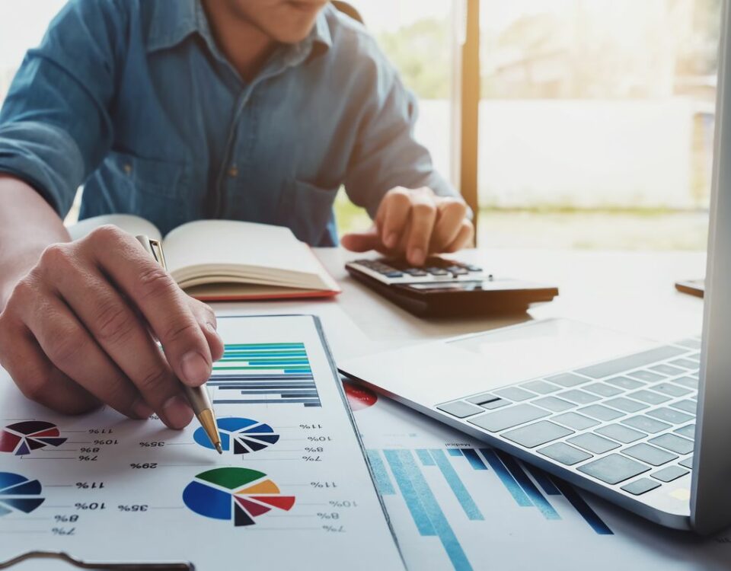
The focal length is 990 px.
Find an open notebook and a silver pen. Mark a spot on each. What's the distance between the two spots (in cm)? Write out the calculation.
Open notebook: pixel (231, 259), depth: about 80.6 cm
Silver pen: pixel (189, 392), depth: about 53.3 cm
Gap in the image plane: about 8.0 cm
Depth gap = 80.6 - 53.3 = 27.3 cm
Total distance = sqrt(gap in the image plane^2 + depth gap^2) = sqrt(8.0^2 + 27.3^2) = 28.4 cm
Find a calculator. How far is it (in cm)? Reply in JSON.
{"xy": [447, 287], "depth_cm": 77.4}
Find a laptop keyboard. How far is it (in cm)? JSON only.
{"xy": [603, 416], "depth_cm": 55.9}
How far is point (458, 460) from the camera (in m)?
0.536
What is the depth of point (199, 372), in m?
0.527
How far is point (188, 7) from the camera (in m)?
1.104
